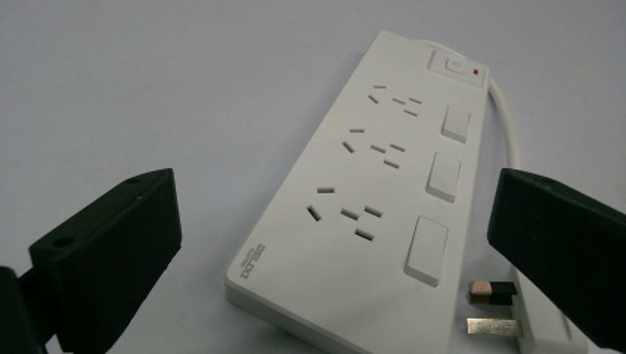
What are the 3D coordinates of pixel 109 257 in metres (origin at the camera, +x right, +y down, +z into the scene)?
(-0.041, 0.016, 0.064)

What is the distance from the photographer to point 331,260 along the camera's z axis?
12.9 cm

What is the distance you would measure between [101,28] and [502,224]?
0.29 m

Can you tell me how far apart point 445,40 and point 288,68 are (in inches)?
6.09

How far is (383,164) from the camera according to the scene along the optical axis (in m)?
0.16

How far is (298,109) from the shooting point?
0.22 metres

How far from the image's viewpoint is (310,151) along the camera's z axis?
0.16 meters

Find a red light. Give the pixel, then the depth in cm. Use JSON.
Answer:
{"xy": [476, 71], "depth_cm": 22.0}

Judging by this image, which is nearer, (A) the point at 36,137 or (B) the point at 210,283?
(B) the point at 210,283

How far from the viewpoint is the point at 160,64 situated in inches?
8.88

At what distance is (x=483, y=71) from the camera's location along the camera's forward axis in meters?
0.22

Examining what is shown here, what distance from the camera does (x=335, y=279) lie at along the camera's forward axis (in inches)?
4.90

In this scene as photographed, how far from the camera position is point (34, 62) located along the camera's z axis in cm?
21.1

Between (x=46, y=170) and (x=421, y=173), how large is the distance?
19.4 cm

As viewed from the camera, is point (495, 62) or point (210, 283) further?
point (495, 62)

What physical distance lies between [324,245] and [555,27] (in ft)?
1.23

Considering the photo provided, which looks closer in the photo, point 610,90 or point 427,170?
point 427,170

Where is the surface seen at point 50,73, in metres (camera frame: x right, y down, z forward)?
(-0.171, -0.068, 0.207)
